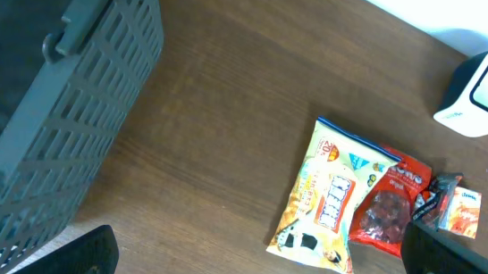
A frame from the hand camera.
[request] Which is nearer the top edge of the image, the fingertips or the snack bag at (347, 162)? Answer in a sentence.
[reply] The snack bag at (347, 162) is nearer the top of the image than the fingertips.
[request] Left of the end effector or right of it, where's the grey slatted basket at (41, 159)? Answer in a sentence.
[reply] Horizontally, the grey slatted basket at (41, 159) is offset from the gripper to the left.
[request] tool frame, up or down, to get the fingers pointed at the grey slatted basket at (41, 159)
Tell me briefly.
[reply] Move the gripper down.
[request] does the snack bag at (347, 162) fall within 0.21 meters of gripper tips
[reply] Nope
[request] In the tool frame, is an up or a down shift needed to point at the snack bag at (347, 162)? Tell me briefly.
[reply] It's down.
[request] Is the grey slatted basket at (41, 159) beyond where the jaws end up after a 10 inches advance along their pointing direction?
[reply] Nope
